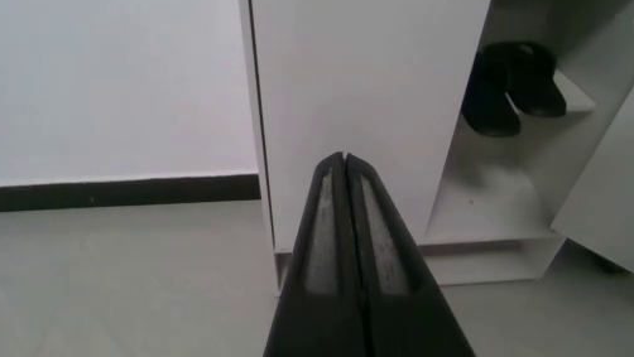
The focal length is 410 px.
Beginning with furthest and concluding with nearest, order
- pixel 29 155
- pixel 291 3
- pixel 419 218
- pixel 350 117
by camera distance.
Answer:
pixel 29 155 > pixel 419 218 > pixel 350 117 > pixel 291 3

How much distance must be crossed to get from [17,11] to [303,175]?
0.50 meters

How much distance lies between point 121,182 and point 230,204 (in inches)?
8.60

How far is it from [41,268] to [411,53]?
2.467 feet

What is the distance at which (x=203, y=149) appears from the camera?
795mm

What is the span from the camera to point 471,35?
422 millimetres

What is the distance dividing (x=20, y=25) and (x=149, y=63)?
18.6 centimetres

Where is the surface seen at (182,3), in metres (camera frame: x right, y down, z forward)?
(-0.200, -0.261, 0.615)

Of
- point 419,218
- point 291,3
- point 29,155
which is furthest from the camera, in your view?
point 29,155

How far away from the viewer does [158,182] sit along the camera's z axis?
2.706ft

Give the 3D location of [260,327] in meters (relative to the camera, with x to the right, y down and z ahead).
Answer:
(-0.093, 0.246, 0.676)

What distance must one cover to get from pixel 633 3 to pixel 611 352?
0.53 meters

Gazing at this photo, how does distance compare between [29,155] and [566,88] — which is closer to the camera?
[566,88]

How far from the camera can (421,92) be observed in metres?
0.46

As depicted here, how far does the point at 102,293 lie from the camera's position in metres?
0.72

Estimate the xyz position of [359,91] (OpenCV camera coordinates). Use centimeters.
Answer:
(4.5, -9.3, 44.6)

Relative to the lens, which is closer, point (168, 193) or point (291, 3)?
point (291, 3)

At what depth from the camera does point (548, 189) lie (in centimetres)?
68.7

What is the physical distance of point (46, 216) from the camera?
0.84 meters

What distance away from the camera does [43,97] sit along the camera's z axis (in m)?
0.69

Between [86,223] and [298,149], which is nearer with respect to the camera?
[298,149]

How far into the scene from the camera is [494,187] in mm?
734

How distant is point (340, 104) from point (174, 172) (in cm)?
48.3
